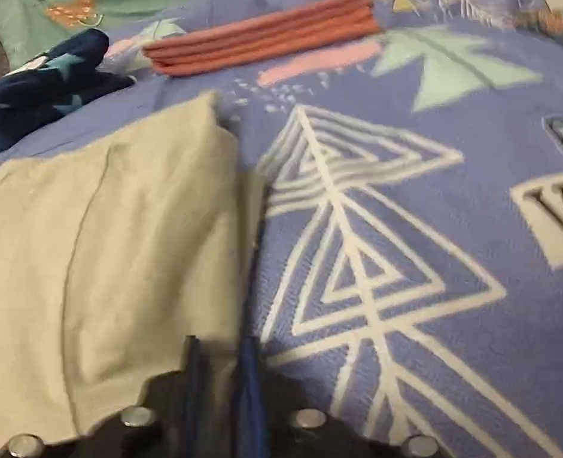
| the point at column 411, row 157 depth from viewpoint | 14.8 centimetres |
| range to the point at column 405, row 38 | 22.4 centimetres |
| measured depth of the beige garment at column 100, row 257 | 14.3 centimetres |
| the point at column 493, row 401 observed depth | 8.6 centimetres |
